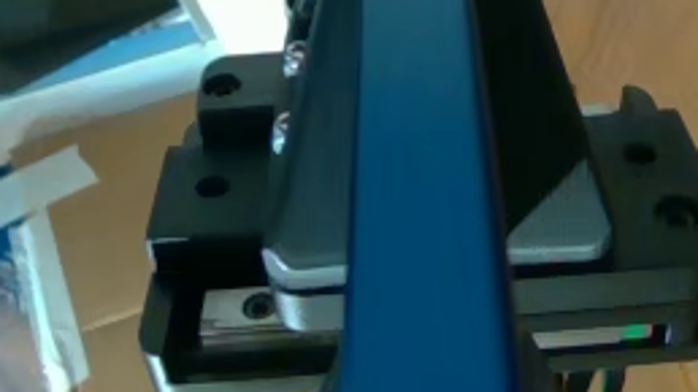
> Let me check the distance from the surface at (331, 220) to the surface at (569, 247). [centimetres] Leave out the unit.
3.4
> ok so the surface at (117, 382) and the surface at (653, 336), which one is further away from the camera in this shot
surface at (117, 382)
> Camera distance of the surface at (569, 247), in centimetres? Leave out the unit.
12.7
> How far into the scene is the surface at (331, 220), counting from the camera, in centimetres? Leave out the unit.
12.4
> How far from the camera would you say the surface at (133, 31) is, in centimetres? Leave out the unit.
97.3
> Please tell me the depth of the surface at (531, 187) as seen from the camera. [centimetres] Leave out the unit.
12.0
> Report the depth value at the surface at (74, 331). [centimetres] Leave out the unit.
96.8
